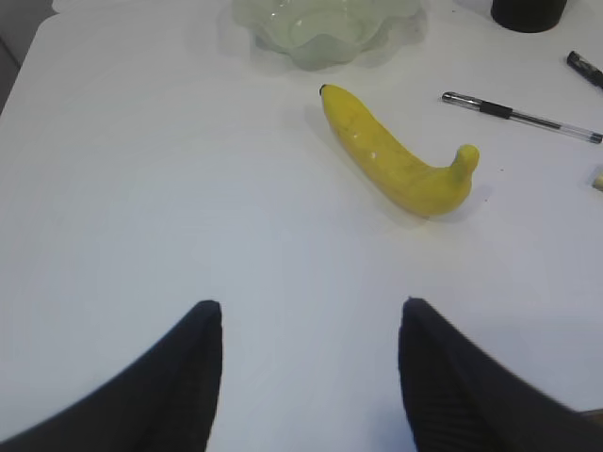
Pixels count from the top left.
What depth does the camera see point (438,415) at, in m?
0.092 meters, roughly.

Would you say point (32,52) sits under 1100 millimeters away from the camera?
Yes

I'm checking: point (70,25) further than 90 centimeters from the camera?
No

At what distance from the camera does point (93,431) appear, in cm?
6.5 centimeters from the camera.

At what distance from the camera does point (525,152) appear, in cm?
Somewhere near 43.4 centimeters.

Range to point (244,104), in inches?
Close to 19.9 inches.

